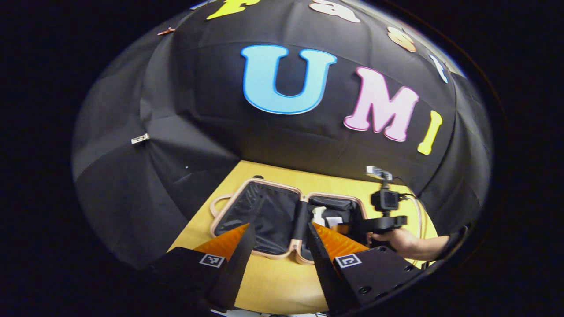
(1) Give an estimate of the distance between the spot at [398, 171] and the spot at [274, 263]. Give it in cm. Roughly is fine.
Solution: 83
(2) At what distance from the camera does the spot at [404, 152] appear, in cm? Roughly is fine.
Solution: 57
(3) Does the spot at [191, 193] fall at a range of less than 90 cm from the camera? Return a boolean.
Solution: True
